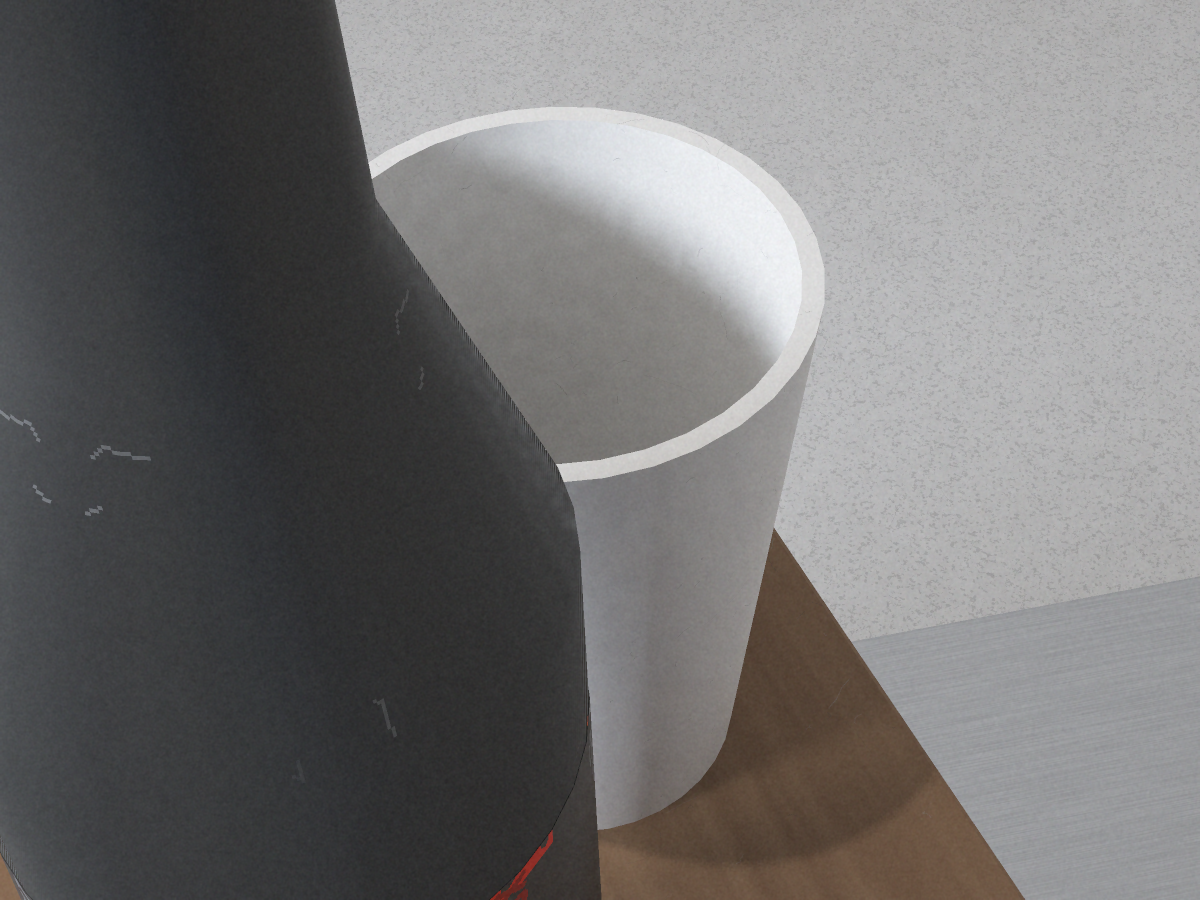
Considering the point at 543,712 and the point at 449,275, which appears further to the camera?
the point at 449,275

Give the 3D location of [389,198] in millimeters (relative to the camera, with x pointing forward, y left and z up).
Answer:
(298, 30, 35)

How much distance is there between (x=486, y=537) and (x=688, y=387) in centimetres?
15.2

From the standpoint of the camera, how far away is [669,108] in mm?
1691

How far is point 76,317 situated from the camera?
14.9cm

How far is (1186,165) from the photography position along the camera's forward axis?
162.6cm

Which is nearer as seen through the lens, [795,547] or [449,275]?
[449,275]

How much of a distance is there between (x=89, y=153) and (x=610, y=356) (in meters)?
0.194

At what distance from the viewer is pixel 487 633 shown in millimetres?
177

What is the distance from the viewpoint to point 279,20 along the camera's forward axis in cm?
13.9

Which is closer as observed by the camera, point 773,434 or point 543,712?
point 543,712

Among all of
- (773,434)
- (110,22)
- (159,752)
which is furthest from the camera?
(773,434)

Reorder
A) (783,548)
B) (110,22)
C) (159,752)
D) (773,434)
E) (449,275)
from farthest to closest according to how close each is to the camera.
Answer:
(783,548)
(449,275)
(773,434)
(159,752)
(110,22)

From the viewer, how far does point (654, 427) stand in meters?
0.335

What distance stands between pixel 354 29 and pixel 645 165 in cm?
151.8

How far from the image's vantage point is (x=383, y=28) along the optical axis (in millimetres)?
1774

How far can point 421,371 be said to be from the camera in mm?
167

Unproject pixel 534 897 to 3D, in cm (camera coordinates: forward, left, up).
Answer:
(20.3, 0.6, -4.3)

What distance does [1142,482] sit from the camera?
4.631 ft

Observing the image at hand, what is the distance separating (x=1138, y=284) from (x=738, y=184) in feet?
4.272

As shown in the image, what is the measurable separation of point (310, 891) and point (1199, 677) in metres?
0.430

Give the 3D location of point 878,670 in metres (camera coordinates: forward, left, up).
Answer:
(0.571, -0.075, -0.060)
